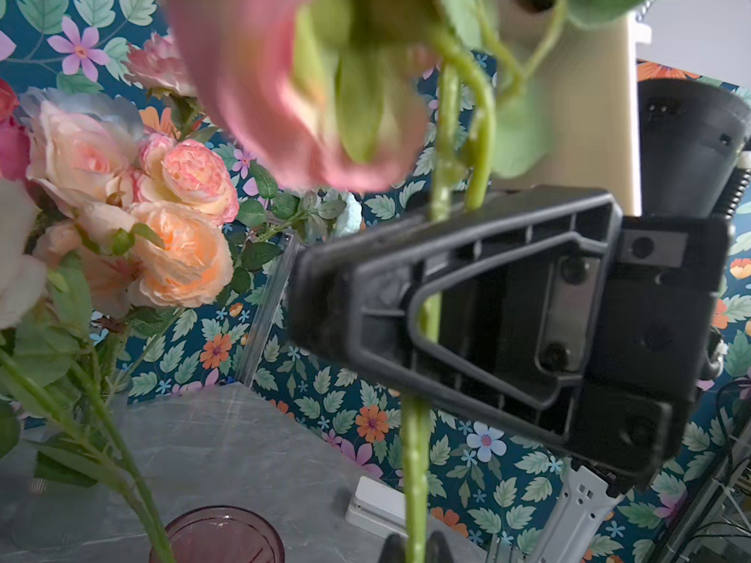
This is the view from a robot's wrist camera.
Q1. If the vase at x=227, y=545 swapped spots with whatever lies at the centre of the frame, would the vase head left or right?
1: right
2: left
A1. 1

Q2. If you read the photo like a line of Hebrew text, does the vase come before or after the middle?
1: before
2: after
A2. 2

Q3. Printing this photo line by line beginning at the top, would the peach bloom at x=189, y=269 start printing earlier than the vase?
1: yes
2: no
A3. 1

